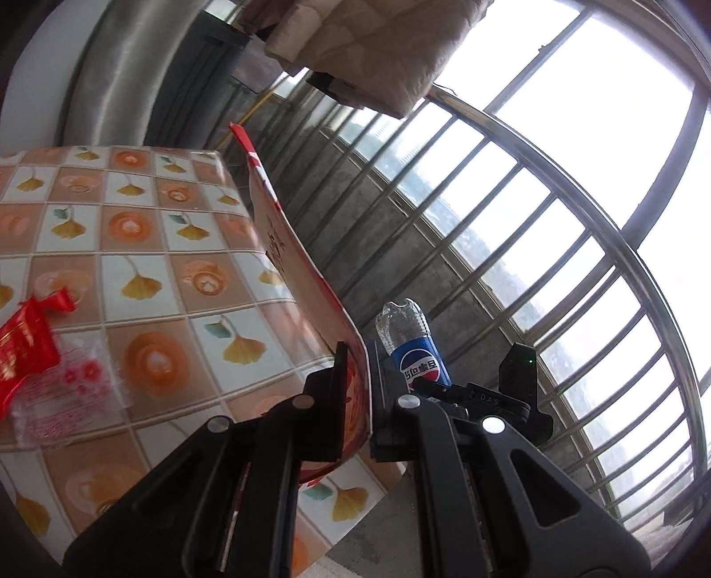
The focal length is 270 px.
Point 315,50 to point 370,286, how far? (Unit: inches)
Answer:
34.4
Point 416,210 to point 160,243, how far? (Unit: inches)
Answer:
31.9
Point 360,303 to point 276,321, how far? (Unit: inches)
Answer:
30.4
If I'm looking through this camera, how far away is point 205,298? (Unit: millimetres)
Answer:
293
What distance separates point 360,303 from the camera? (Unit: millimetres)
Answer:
1103
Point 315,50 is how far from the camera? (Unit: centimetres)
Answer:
58.9
